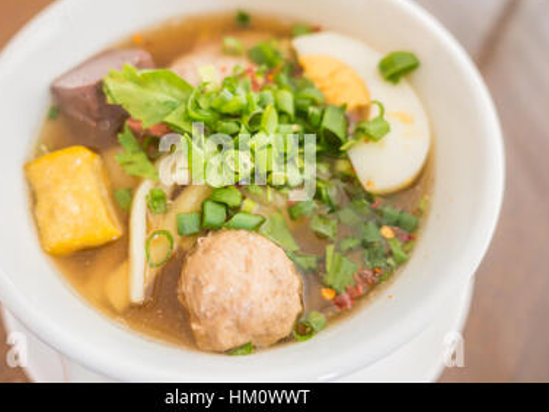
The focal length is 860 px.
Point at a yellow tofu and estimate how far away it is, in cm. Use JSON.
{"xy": [72, 201], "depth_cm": 25.5}
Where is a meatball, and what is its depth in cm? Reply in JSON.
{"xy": [239, 291], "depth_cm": 22.9}
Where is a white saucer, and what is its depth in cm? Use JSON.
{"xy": [389, 367], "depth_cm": 25.2}
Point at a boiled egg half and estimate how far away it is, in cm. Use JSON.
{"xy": [357, 92], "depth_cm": 27.4}
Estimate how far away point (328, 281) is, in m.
0.254
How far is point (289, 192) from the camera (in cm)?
25.9
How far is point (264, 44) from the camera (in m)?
0.293
